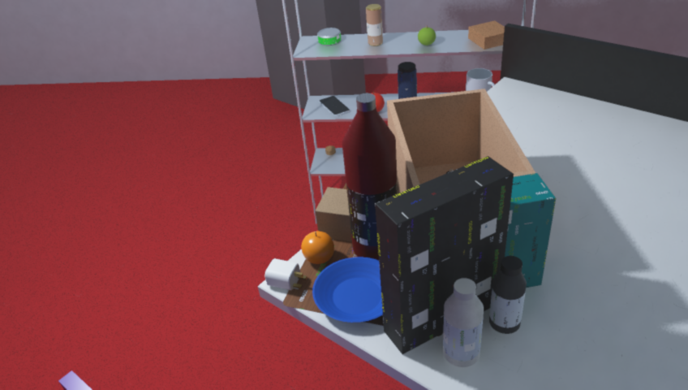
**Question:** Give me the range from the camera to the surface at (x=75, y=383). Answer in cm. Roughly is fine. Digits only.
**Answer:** 79

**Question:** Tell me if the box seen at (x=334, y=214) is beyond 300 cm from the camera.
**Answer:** No

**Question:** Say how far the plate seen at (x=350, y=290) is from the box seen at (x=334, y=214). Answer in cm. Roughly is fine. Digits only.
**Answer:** 15

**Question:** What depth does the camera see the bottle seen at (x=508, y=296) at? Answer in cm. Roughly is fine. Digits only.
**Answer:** 87

